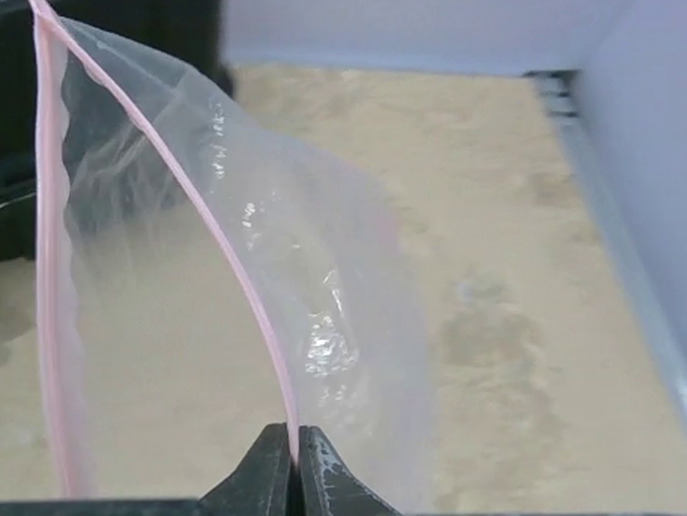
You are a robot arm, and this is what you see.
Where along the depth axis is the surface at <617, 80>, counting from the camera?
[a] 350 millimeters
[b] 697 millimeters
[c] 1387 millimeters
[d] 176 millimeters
[b]
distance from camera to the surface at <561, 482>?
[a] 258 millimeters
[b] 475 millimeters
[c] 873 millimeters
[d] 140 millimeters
[b]
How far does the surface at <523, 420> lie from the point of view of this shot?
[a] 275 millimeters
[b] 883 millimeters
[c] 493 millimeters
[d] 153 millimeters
[c]
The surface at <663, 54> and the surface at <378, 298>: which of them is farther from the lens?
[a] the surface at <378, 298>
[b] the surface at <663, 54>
[b]
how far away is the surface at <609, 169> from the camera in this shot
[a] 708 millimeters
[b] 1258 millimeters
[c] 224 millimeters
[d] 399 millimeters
[a]
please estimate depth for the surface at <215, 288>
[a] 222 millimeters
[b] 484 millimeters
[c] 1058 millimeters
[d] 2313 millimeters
[b]
